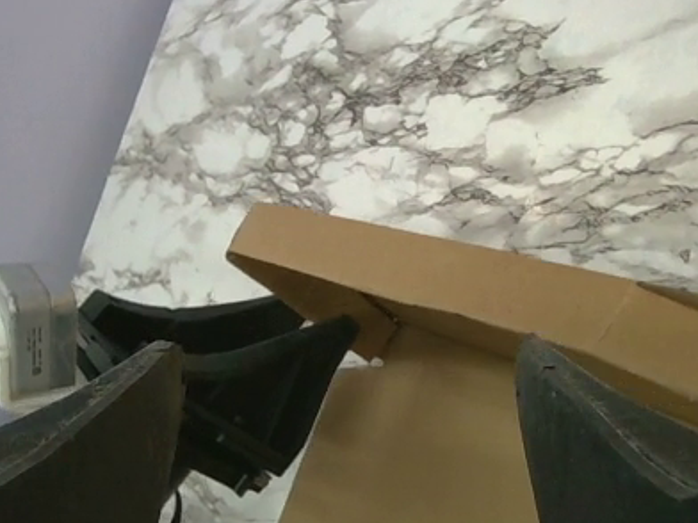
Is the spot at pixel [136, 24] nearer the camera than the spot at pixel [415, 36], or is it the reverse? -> the spot at pixel [415, 36]
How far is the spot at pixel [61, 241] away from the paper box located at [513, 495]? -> 0.598 meters
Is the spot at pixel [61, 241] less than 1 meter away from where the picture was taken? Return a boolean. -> true
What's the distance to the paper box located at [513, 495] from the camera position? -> 0.342 meters
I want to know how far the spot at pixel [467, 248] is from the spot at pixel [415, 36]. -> 0.308 meters
